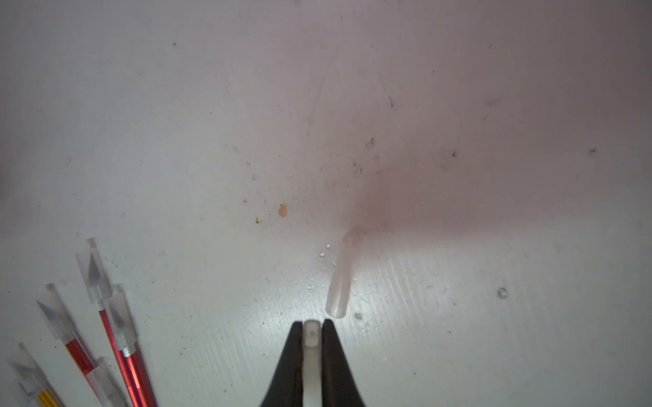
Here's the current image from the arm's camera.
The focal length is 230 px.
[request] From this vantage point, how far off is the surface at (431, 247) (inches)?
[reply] 5.0 inches.
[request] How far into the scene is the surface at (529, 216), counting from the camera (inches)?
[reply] 4.5 inches.
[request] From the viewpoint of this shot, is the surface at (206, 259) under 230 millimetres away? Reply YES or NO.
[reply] YES.
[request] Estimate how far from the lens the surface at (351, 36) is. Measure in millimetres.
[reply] 121 millimetres.
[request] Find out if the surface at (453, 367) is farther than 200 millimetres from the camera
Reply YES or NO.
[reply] NO.
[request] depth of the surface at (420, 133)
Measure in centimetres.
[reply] 12.0 centimetres.
